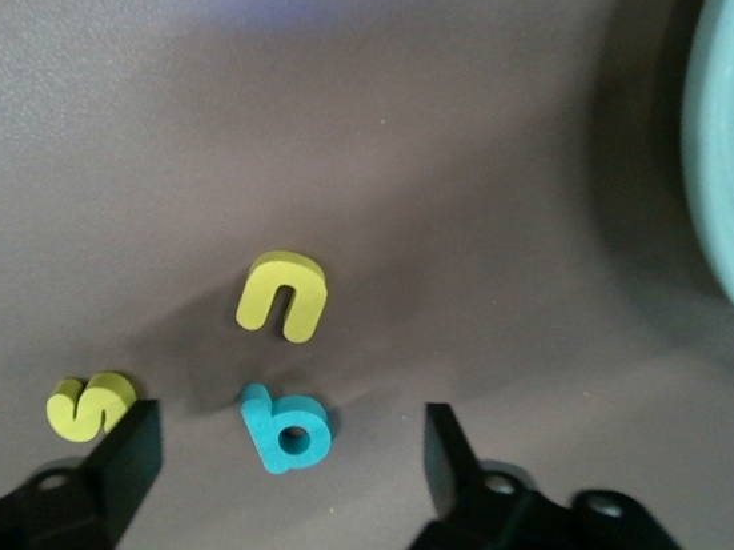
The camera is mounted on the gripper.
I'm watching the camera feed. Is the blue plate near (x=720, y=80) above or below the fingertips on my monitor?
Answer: Above.
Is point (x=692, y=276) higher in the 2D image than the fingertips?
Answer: Yes.
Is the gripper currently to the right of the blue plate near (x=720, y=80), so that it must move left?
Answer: No.
